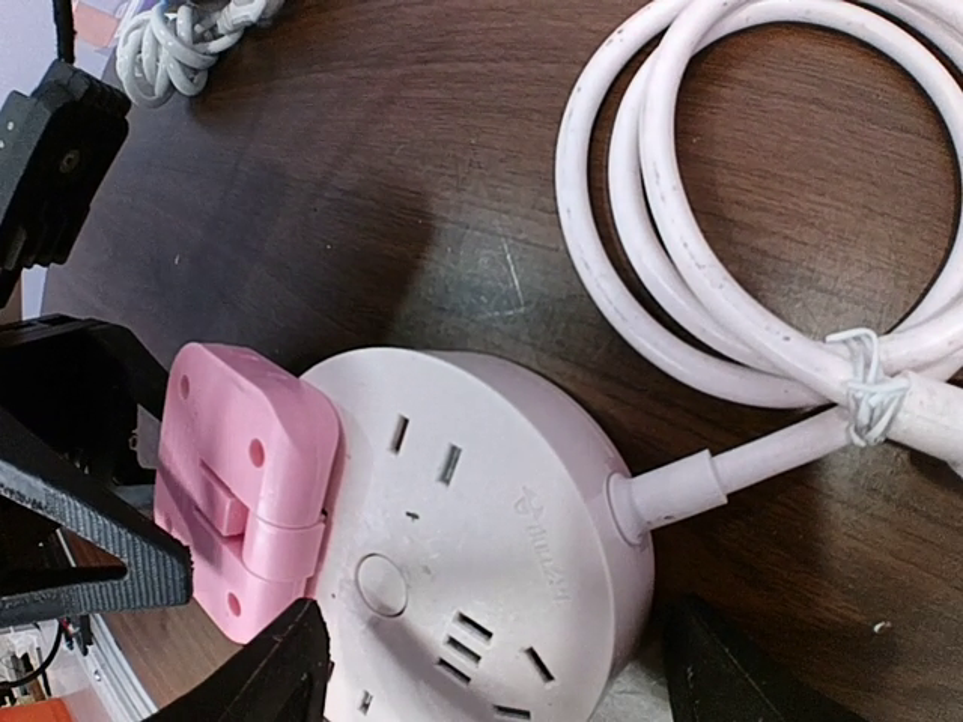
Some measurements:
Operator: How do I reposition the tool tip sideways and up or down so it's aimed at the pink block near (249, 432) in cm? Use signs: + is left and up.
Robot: [5.0, 3.5]
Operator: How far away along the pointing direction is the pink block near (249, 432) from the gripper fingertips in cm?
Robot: 1.8
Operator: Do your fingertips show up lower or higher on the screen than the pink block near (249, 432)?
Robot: lower
